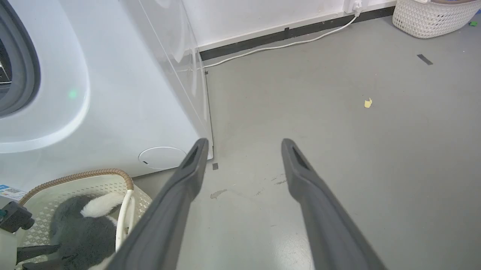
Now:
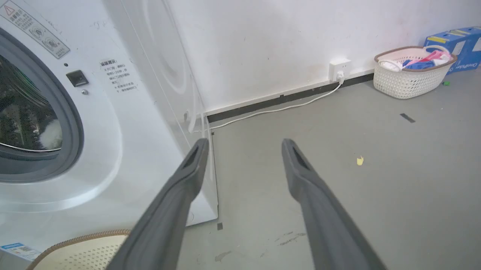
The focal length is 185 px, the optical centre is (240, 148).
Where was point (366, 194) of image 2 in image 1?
[369, 139]
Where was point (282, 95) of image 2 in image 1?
[287, 28]
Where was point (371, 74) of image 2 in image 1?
[392, 7]
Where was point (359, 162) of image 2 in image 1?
[367, 105]
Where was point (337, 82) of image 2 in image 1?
[352, 14]
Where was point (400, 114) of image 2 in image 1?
[418, 55]
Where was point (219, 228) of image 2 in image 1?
[215, 168]
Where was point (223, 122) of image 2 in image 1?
[219, 60]
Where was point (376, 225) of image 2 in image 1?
[375, 170]
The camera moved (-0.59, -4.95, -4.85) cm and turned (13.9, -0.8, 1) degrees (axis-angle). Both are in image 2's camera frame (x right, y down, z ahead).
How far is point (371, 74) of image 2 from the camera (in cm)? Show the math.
Match in image 1: (392, 7)
Lens distortion: too large to triangulate
Depth ≈ 99.3 cm
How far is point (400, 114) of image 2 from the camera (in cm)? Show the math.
Match in image 1: (418, 55)
Lens distortion: too large to triangulate
Depth ≈ 80.5 cm
